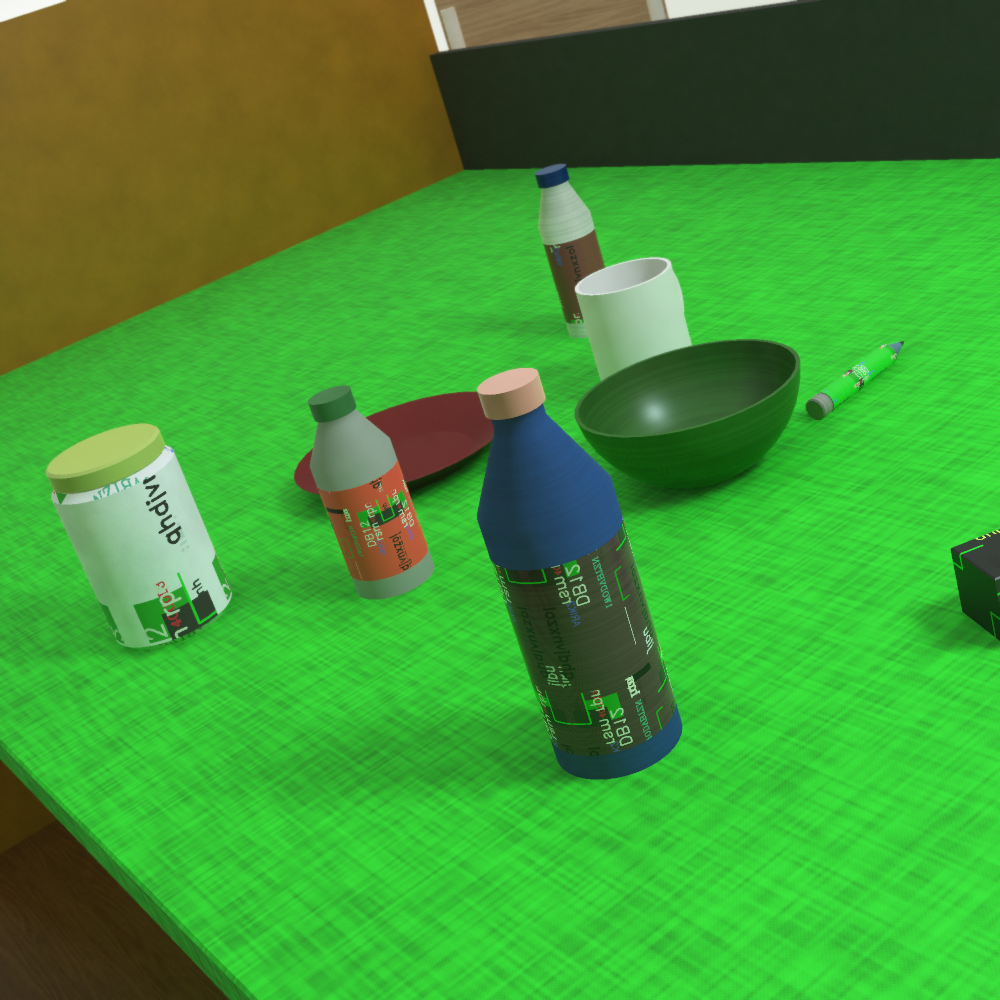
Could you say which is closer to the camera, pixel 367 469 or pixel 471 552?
pixel 367 469

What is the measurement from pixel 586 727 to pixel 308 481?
0.531 metres

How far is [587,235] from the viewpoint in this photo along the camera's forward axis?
135.9 cm

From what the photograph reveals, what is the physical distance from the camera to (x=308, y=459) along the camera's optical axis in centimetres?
124.7

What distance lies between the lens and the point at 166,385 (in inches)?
66.31

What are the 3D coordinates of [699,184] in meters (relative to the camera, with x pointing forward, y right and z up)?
(1.805, 0.245, 0.388)

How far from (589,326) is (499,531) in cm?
52.9

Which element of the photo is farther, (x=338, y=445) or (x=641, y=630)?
(x=338, y=445)

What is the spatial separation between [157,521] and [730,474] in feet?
1.291

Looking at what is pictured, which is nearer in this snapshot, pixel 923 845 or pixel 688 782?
pixel 923 845

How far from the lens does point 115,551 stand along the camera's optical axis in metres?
1.005

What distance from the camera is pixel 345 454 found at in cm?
96.9

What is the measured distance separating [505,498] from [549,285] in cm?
93.2

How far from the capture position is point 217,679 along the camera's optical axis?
0.971 m

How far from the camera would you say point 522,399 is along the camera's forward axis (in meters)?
0.681

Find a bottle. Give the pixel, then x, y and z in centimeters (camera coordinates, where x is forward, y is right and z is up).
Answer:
(366, 499), at (97.8, -8.9, 0.0)

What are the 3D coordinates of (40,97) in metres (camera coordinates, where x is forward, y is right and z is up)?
(1.949, -0.610, 0.534)

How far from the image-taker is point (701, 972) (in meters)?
0.602
